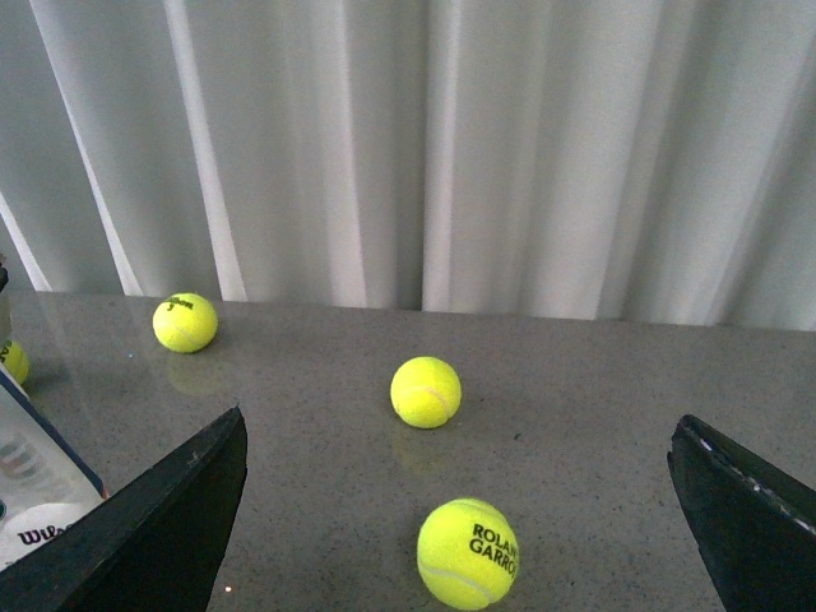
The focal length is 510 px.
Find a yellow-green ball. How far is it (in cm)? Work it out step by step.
Pixel: (466, 547)
Endpoints: (422, 579), (510, 530)
Size in pixels = √((510 − 422)² + (579 − 530)²) = 101 px
True size ≈ 6.5 cm
Distance = focal length × true size / size in pixels = 510 × 6.5 / 101 = 32.8 cm
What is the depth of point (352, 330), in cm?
64.9
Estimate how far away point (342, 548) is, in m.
0.38
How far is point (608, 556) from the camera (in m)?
0.38
